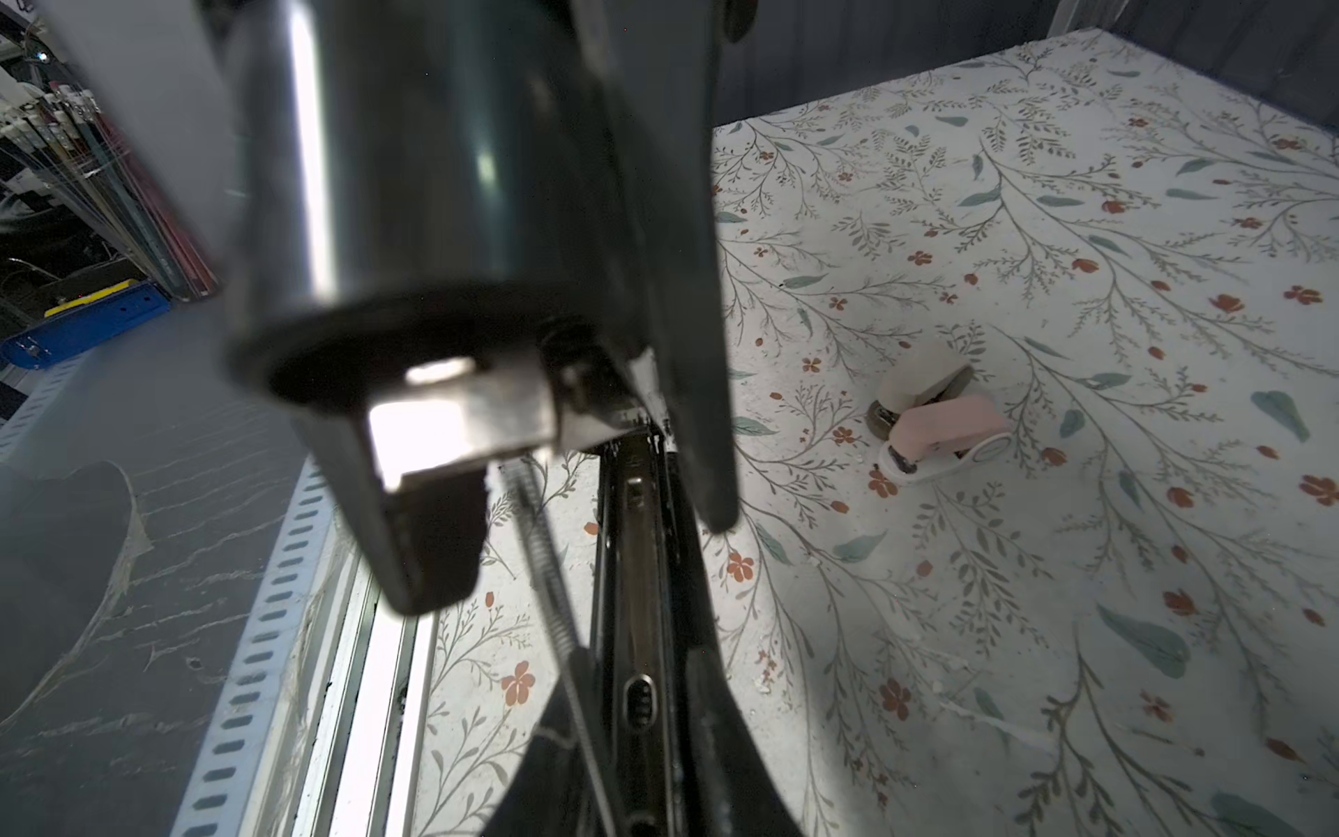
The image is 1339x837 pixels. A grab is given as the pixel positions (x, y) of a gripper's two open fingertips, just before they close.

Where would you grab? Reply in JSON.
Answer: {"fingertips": [[861, 392], [1022, 458]]}

